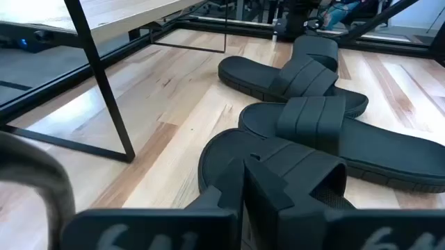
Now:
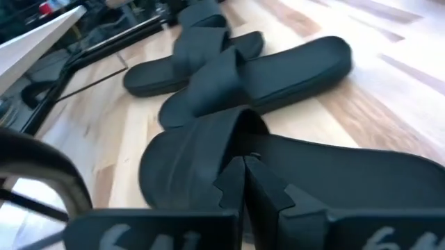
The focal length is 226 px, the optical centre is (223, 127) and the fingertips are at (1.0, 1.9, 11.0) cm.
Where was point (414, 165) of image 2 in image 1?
out of view
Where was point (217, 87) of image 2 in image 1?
[316, 125]
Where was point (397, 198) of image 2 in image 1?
out of view
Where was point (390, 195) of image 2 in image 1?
out of view
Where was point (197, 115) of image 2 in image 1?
[278, 135]
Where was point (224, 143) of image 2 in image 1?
[314, 184]
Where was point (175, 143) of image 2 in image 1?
[251, 147]
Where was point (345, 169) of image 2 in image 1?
out of view
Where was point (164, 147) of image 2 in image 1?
[237, 144]
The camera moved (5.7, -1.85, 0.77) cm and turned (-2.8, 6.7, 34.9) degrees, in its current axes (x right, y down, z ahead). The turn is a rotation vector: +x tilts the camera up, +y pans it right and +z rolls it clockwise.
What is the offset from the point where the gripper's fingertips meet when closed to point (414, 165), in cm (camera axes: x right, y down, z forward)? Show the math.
In image 1: out of view, so can't triangulate
Depth by eye ≈ 16.4 cm
Right of the camera = (x - centre x) × depth / focal length = (414 - 223) × 16.4 / 226 = 13.9 cm
Down from the camera = (y - centre y) × depth / focal length = (165 - 127) × 16.4 / 226 = 2.8 cm
From the fingertips = (right, down, depth) - fingertips = (13.9, 2.8, 16.4) - (1.0, 1.9, 11.0) = (12.9, 0.9, 5.4) cm
Would the fingertips close on that exact spot? no
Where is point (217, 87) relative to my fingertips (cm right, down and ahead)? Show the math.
In image 1: (316, 125)
Lens distortion: small
With the camera's turn undone = (316, 125) rotated by (2.8, -6.7, -34.9) degrees = (268, 71)
Disparity in x = 268 - 217 = 51 px
Pixels from centre = 268 - 223 = 45 px
Depth = (focal length × move right - pixels from centre × move ahead) / disparity = (226 × 5.7 - 45 × 0.77) / 51 = (1288.2 - 34.65) / 51 = 1253.55 / 51 = 24.6 cm
Right of the camera = (x - centre x) × depth / focal length = (217 - 223) × 24.6 / 226 = -0.7 cm
Down from the camera = (y - centre y) × depth / focal length = (87 - 127) × 24.6 / 226 = -4.4 cm
From the fingertips = (right, down, depth) - fingertips = (-0.7, -4.4, 24.6) - (1.0, 1.9, 11.0) = (-1.7, -6.3, 13.6) cm
Would the fingertips close on that exact spot? no
